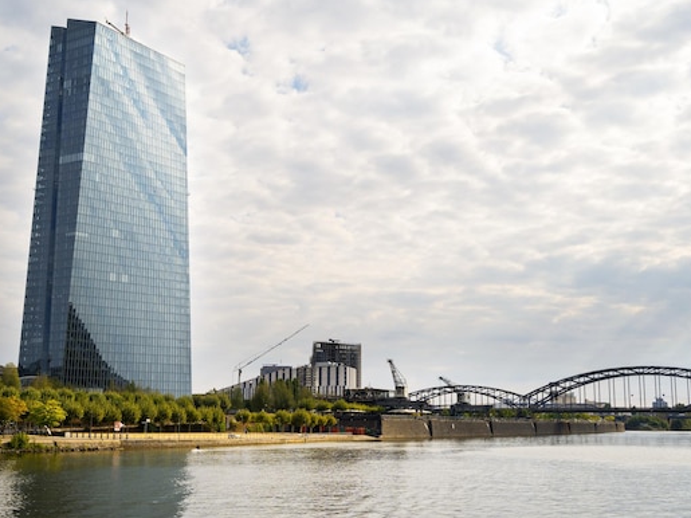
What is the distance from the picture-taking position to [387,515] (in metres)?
61.4

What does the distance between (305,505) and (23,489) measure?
82.7 ft

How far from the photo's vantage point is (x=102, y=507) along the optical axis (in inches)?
2404

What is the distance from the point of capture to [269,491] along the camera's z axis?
2930 inches

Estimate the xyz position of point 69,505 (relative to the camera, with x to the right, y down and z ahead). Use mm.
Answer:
(-21256, 18945, 62007)

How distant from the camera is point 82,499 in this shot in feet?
213

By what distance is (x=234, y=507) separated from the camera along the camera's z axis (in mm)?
63169

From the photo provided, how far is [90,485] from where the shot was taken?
246 ft

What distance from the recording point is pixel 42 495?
66616 mm

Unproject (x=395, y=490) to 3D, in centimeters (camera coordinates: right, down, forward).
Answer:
(479, 2239, 7829)

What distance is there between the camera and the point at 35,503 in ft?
203

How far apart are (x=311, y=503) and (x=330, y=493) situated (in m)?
8.31

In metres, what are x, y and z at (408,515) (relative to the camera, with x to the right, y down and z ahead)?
(4.80, 19.56, 61.63)

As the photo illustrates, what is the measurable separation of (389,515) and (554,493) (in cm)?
2404

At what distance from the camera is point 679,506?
226 feet

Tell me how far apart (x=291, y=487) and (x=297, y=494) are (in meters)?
5.69

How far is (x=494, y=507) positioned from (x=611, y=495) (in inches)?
627

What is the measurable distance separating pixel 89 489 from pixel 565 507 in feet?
136
